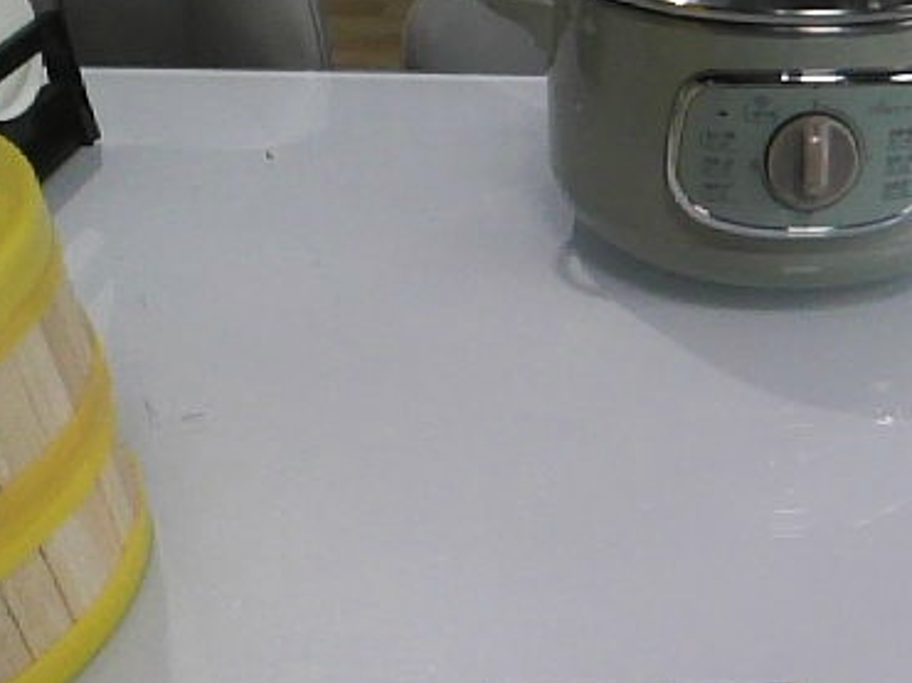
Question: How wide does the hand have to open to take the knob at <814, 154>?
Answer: I'd put it at 3.9 centimeters.

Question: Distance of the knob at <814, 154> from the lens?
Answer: 51.8 centimeters or so.

